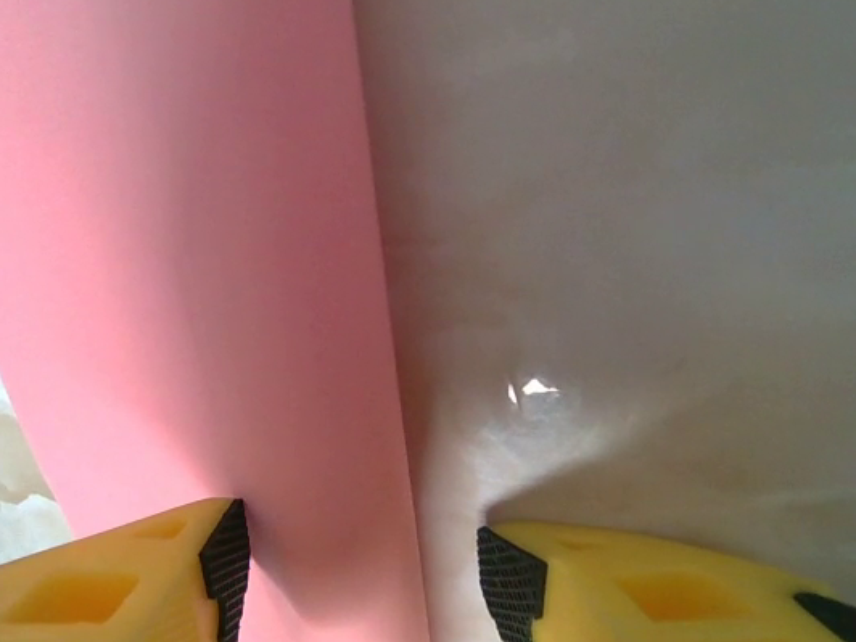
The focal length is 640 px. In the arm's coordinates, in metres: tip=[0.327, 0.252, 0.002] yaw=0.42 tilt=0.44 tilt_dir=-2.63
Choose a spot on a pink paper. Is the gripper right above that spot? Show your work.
Pink paper: pixel (113, 79)
Spot straight below the gripper: (381, 527)
Gap right in the image ≈ -0.031 m
Gap up in the image ≈ 0.062 m
Image right, in the arm's axes = (cos(yaw), sin(yaw)) = (cos(0.42), sin(0.42)) = (0.913, 0.408)
Image up, in the arm's axes = (-sin(yaw), cos(yaw)) = (-0.408, 0.913)
Move = gap right × image right + gap up × image up = -0.031 × (0.913, 0.408) + 0.062 × (-0.408, 0.913) = (-0.054, 0.044) m
Goal = tip + move = (0.327, 0.252) + (-0.054, 0.044) = (0.273, 0.296) m
Distance to move = √((-0.054)² + 0.044²) = 0.070 m
Lined up (within 0.02 m)? 0.070 ≥ 0.02, so no
